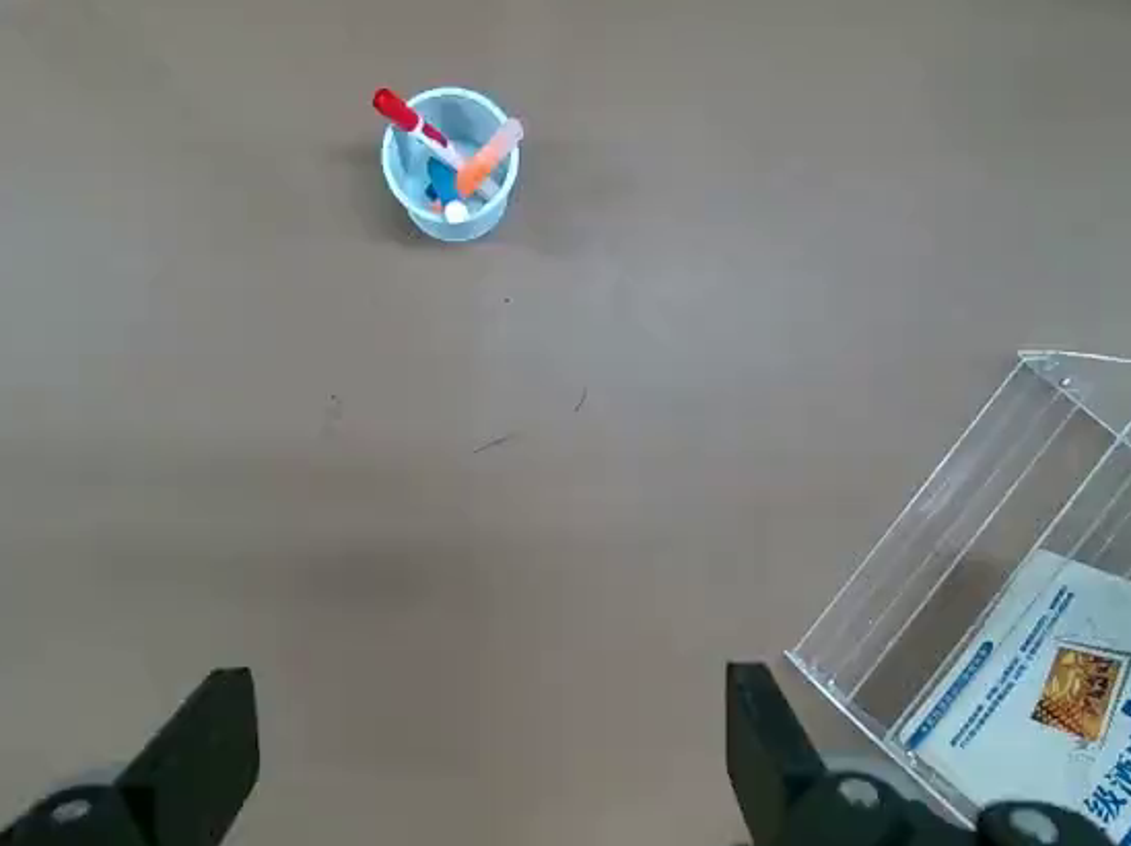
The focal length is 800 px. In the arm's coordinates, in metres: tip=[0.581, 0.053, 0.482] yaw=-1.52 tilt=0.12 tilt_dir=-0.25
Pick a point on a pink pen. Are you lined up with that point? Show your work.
Pink pen: pixel (390, 108)
Where the gripper would land: (513, 456)
Offset right in the image ≈ -0.075 m
Offset up in the image ≈ 0.230 m
Image right, in the arm's axes = (cos(yaw), sin(yaw)) = (cos(-1.52), sin(-1.52)) = (0.051, -0.999)
Image up, in the arm's axes = (-sin(yaw), cos(yaw)) = (0.999, 0.051)
Move = offset right · image right + offset up · image up = -0.075 · (0.051, -0.999) + 0.230 · (0.999, 0.051) = (0.226, 0.087) m
Goal = tip + move = (0.581, 0.053) + (0.226, 0.087) = (0.807, 0.140) m
Distance to move = √(0.226² + 0.087²) = 0.242 m
Lined up (within 0.02 m)? 0.242 ≥ 0.02, so no
